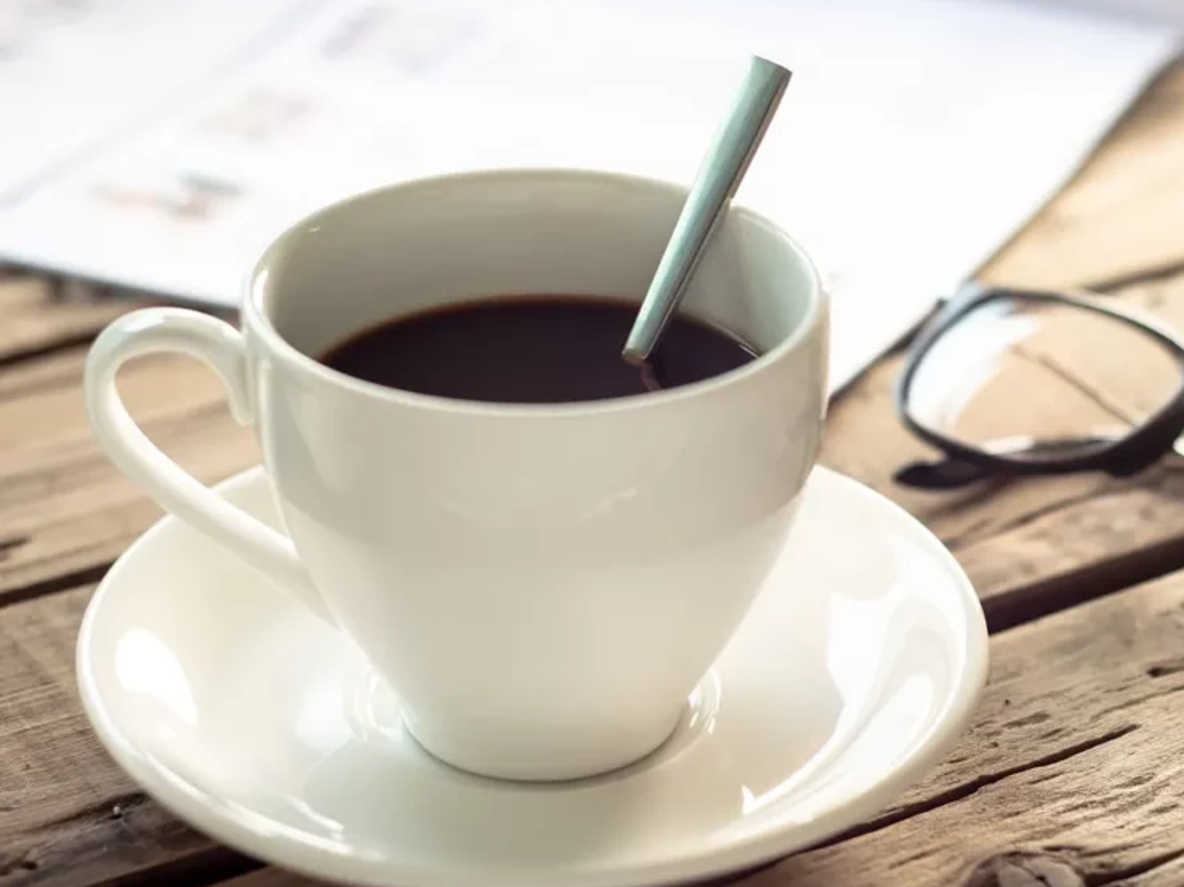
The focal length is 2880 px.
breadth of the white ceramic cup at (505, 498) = 89 millimetres
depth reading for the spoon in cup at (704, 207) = 465 millimetres
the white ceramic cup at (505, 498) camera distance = 417 millimetres
